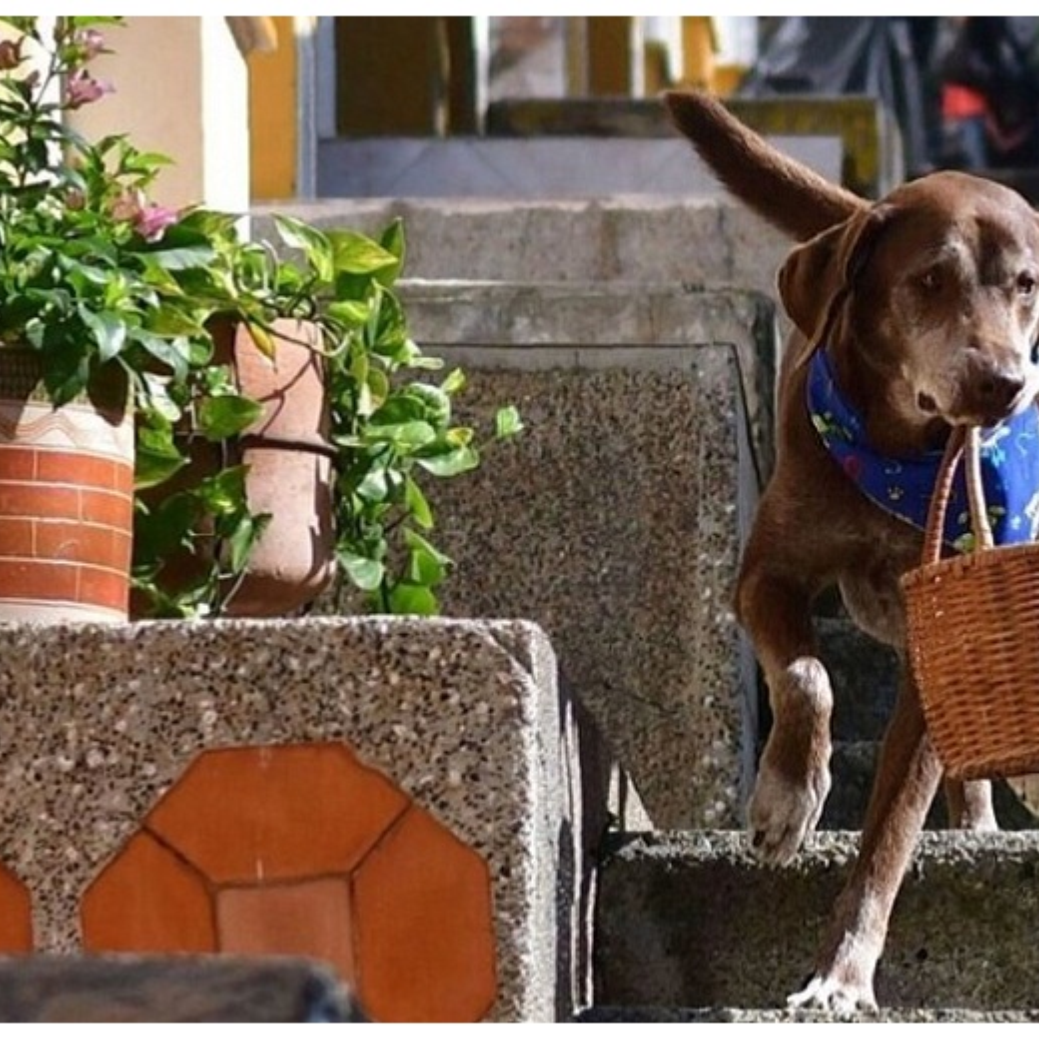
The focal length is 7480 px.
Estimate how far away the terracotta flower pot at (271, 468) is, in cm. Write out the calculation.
Endpoints: (275, 323), (284, 617)
Real size ≈ 35.4 cm
Apparent size = √((284 - 275)² + (617 - 323)²) = 294 px
Depth = focal length · real size / apparent size = 7480 · 35.4 / 294 = 900.7 cm
